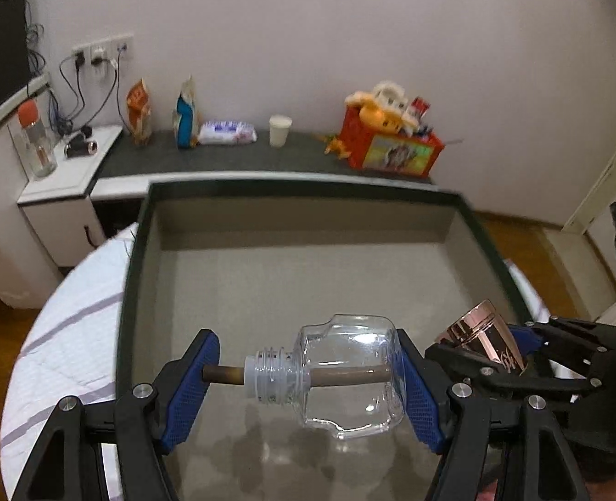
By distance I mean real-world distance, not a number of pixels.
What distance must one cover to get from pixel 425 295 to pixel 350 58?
3.014ft

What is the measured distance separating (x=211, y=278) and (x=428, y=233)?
0.21 meters

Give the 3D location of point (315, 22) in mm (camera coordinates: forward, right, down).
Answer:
(695, 30, -738)

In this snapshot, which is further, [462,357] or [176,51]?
[176,51]

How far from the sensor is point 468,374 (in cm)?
11.8

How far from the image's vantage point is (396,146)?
0.87 m

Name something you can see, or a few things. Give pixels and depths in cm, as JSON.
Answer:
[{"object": "striped white quilt", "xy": [62, 324], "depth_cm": 14.9}, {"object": "open dark-rimmed box", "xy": [306, 251], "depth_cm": 23.9}]

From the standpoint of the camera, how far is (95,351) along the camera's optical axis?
147 millimetres

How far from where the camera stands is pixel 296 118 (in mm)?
978

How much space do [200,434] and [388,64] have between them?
112.3 cm

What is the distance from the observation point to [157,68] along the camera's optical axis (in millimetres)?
697

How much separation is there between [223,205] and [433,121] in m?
1.18

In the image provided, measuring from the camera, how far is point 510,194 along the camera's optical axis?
1.52m

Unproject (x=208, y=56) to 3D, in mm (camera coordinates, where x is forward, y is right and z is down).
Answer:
(722, -318, -635)

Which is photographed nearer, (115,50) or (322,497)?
(322,497)

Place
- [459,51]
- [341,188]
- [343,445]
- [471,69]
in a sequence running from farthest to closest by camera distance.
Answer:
[471,69]
[459,51]
[341,188]
[343,445]

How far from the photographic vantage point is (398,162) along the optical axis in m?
0.93

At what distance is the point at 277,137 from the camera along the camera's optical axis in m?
0.89
